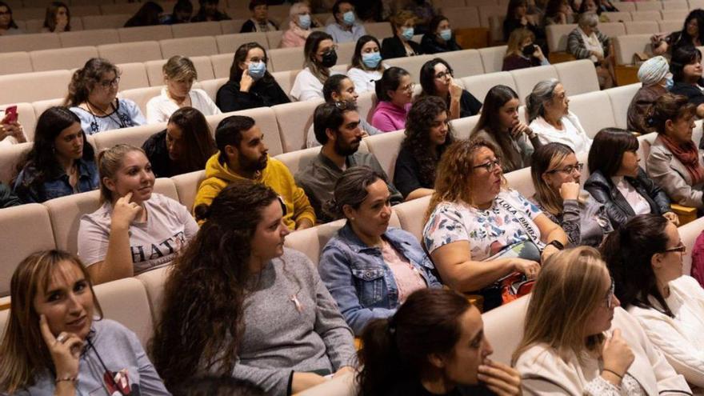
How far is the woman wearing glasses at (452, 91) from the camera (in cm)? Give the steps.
Edges: (426, 61), (472, 116)
Physical size ≈ 33.4 cm
Size in pixels = √((472 − 426)² + (116 − 61)²) = 72 px
Focal length ≈ 900 px
Distance from the camera = focal length × physical size ÷ size in pixels = 900 × 33.4 ÷ 72 = 417.5 cm
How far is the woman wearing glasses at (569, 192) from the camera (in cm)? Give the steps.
Edges: (541, 145), (597, 247)
Physical size ≈ 38.1 cm
Size in pixels = √((597 − 541)² + (247 − 145)²) = 116 px
Distance from the camera = focal length × physical size ÷ size in pixels = 900 × 38.1 ÷ 116 = 295.6 cm
